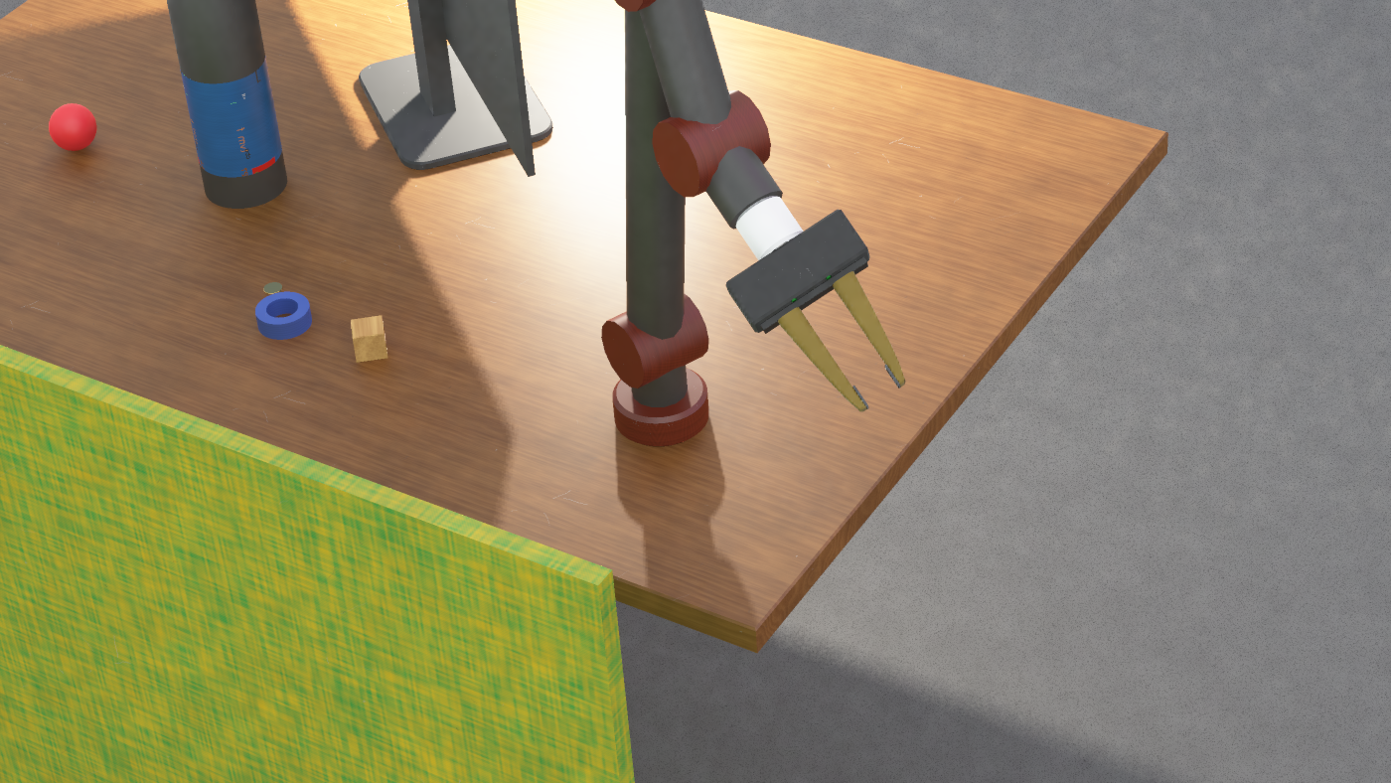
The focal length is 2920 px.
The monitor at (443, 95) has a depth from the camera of 10.4 feet.
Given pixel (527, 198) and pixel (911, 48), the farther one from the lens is pixel (911, 48).
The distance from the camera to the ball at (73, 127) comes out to 10.3 feet.
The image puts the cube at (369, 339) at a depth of 9.3 feet.
